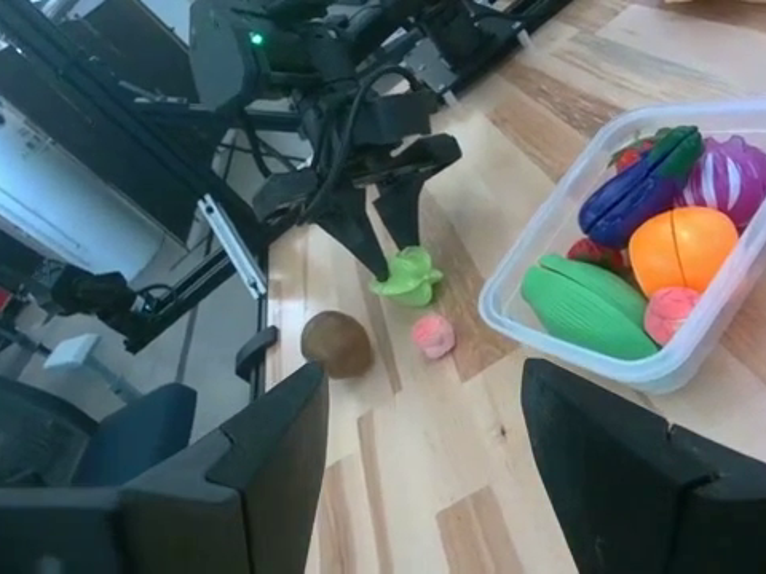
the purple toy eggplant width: 1.2 inches
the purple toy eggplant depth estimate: 10.8 inches
